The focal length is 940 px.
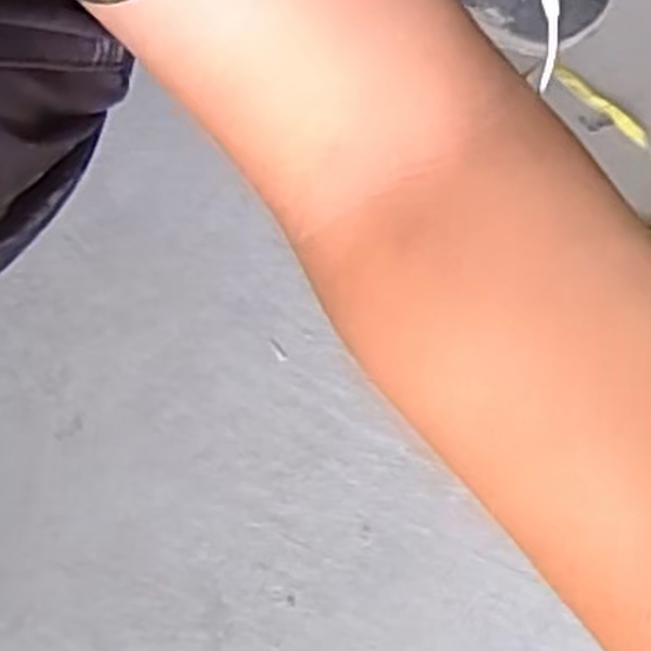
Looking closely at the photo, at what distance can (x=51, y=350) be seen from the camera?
55.1 centimetres

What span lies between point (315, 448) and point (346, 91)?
1.085 ft

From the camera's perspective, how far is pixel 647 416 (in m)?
0.25

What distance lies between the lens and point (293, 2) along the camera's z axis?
0.23 metres

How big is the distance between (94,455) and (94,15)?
1.108ft

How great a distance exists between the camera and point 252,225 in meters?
0.58

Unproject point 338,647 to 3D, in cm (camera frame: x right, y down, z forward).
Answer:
(0.7, 18.0, 51.0)

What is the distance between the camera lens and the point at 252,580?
0.52m

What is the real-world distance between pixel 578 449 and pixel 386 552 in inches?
11.59

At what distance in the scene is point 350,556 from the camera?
20.71 inches

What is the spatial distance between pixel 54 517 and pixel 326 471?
0.518ft

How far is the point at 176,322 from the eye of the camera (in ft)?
1.85

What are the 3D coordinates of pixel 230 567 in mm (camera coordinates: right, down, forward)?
(-54, 138, 520)

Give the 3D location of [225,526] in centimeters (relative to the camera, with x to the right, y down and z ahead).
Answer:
(-5.7, 11.5, 52.6)

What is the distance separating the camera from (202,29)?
224 millimetres

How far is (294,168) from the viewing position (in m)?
0.26
